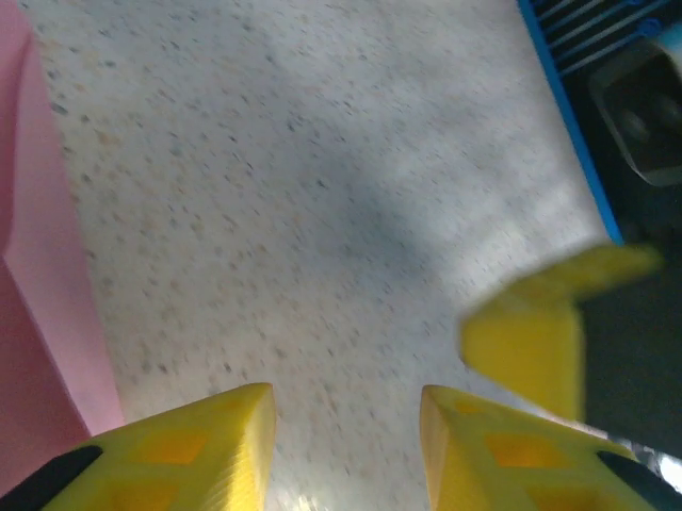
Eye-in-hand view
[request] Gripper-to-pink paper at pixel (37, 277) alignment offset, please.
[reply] Left 9.6 cm, up 0.9 cm.
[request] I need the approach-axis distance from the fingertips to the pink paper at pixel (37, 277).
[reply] Approximately 4.1 cm.
